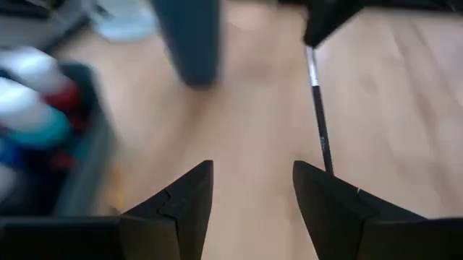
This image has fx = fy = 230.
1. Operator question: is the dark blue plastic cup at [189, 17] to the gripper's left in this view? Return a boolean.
True
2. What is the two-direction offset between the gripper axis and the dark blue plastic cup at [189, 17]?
Left 5.4 centimeters, up 8.3 centimeters
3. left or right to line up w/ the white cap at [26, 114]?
Left
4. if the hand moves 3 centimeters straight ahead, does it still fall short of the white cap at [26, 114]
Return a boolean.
True
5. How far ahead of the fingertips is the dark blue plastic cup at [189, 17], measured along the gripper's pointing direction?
15.5 centimeters
